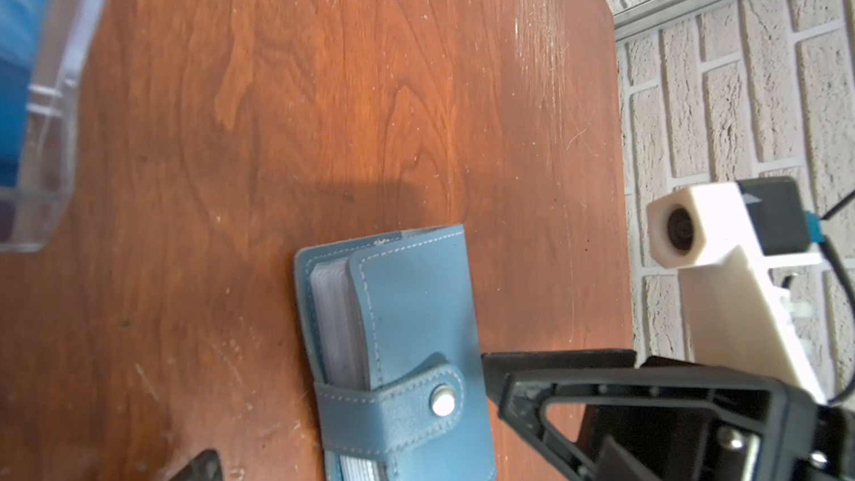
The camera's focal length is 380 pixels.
Measured from the camera, the card holder at (385, 425) is 5 in away.
